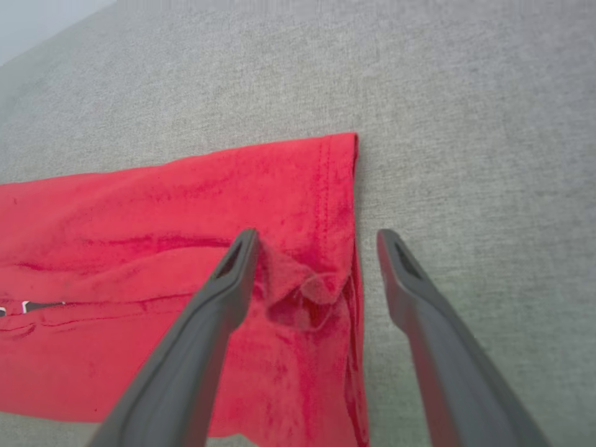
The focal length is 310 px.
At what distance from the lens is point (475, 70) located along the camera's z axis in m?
0.14

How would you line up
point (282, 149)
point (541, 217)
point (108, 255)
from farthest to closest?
point (108, 255) → point (282, 149) → point (541, 217)

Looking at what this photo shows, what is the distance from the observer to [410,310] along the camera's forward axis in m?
0.08

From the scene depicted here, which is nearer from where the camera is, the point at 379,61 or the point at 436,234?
the point at 436,234

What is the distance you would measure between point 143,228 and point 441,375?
164 mm

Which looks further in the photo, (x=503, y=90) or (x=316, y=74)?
(x=316, y=74)

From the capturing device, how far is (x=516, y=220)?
11.9cm

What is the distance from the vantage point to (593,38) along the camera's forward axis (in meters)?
0.13

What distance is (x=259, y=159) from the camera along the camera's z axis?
0.15 m

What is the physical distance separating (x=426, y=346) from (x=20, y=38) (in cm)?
84.4

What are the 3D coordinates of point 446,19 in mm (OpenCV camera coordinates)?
(82, -113, 160)

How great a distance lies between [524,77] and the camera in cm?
13.4

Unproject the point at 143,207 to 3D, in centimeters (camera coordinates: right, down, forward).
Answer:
(-8.7, -0.9, 17.5)

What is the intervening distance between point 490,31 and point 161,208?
19.8 centimetres

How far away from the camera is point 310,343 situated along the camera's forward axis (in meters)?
0.13

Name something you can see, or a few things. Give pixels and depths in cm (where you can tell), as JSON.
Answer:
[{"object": "small raised pucker", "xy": [297, 292]}, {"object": "red cloth", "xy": [166, 211], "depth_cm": 17.0}]

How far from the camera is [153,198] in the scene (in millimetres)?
173

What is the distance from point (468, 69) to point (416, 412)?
158 mm
